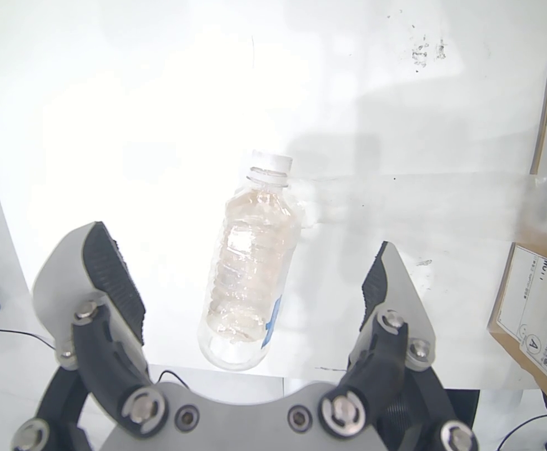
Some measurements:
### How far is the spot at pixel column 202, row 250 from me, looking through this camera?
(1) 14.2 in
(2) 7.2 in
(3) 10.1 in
(3) 10.1 in

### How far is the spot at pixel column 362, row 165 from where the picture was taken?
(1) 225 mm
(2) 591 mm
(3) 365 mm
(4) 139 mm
(1) 225 mm

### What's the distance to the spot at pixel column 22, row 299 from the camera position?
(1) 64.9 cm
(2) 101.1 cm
(2) 101.1 cm

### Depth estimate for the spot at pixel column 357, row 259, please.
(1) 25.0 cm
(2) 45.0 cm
(1) 25.0 cm

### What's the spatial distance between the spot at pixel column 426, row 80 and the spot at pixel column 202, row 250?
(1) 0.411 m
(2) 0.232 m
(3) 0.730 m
(2) 0.232 m

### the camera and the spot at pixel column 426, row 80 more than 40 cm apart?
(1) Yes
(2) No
(2) No

